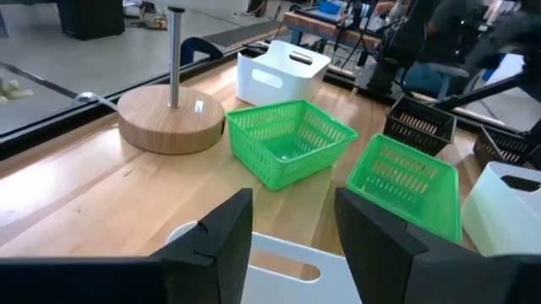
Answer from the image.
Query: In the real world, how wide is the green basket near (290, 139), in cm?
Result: Close to 16.8 cm.
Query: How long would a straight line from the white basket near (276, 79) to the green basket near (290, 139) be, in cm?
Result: ~11.0 cm
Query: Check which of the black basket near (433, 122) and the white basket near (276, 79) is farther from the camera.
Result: Farther: the black basket
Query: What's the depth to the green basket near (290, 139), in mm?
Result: Looks like 439 mm.
